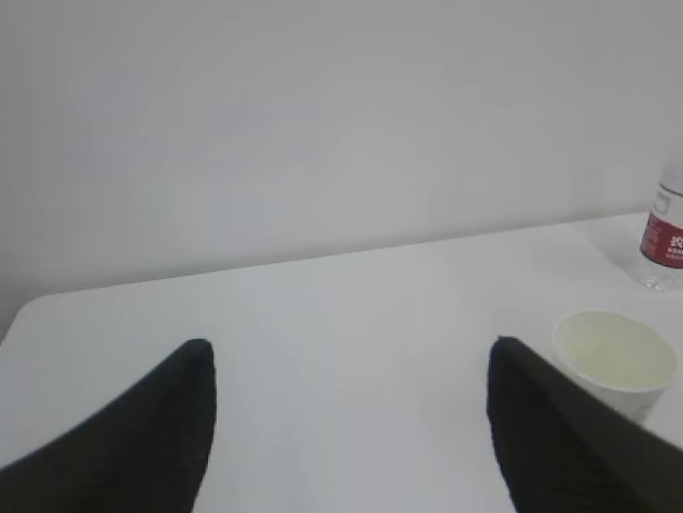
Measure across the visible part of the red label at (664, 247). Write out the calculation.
Actual size ≈ 4.6 cm
Edge pixels: (659, 263), (671, 225)
Size in pixels = √((671 − 659)² + (263 − 225)²) = 40 px
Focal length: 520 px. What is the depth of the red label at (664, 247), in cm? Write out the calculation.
Distance = focal length × actual size / size in pixels = 520 × 4.6 / 40 = 59.8 cm
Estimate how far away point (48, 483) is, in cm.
6.6
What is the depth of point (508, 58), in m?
0.629
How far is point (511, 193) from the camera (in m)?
0.741
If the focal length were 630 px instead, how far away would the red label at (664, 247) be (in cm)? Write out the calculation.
Distance = focal length × actual size / size in pixels = 630 × 4.6 / 40 = 72.5 cm
